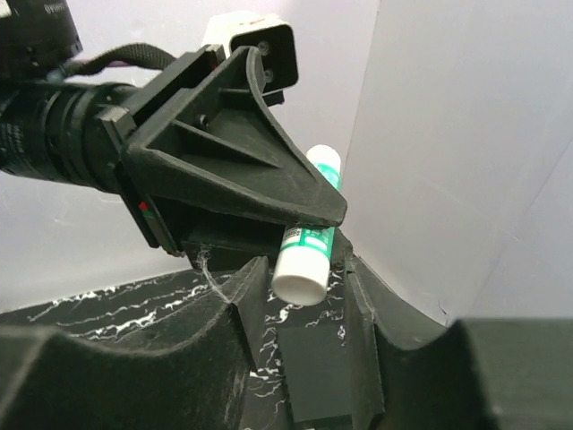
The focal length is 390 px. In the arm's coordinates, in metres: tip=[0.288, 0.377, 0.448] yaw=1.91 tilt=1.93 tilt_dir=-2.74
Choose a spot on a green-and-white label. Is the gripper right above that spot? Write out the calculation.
Green-and-white label: pixel (316, 239)
Spot straight below the gripper: (303, 264)
Offset right in the picture ≈ 0.003 m
Offset up in the picture ≈ -0.001 m
Picture right, in the arm's axes = (cos(yaw), sin(yaw)) = (cos(1.91), sin(1.91)) = (-0.333, 0.943)
Picture up, in the arm's axes = (-sin(yaw), cos(yaw)) = (-0.943, -0.333)
Move = offset right · picture right + offset up · picture up = 0.003 · (-0.333, 0.943) + (-0.001) · (-0.943, -0.333) = (0.000, 0.003) m
Goal = tip + move = (0.288, 0.377) + (0.000, 0.003) = (0.288, 0.380) m
Length of the move = √(0.000² + 0.003²) = 0.003 m
Lined up (within 0.02 m)? 0.003 < 0.02, so yes
